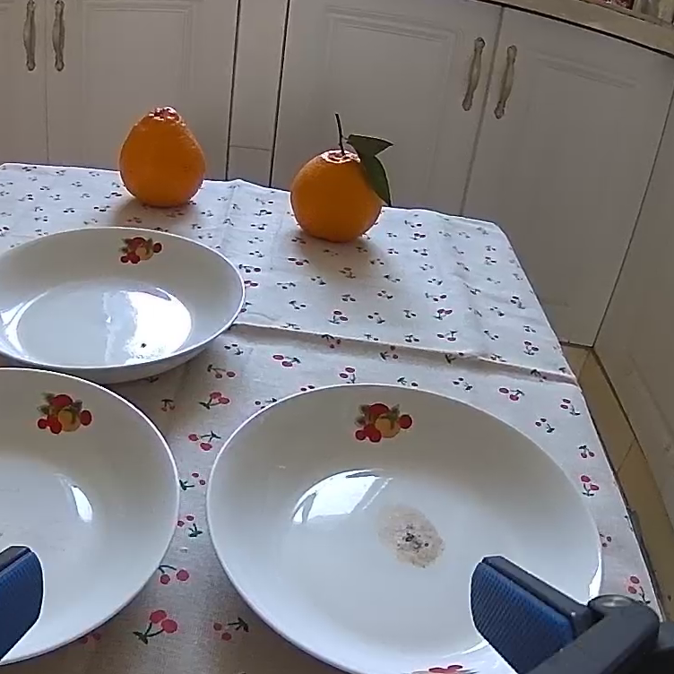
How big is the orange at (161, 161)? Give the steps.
Actual span ≈ 7.8 cm
Edge pixels: (124, 186), (196, 139)
Span in the image = √((196 − 124)² + (186 − 139)²) = 86 px
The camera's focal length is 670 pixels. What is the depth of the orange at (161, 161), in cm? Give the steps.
Distance = focal length × actual span ÷ span in the image = 670 × 7.8 ÷ 86 = 60.8 cm
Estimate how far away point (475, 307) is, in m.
0.51
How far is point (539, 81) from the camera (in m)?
1.04
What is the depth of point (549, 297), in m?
1.30
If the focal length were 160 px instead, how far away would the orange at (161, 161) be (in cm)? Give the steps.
Distance = focal length × actual span ÷ span in the image = 160 × 7.8 ÷ 86 = 14.5 cm
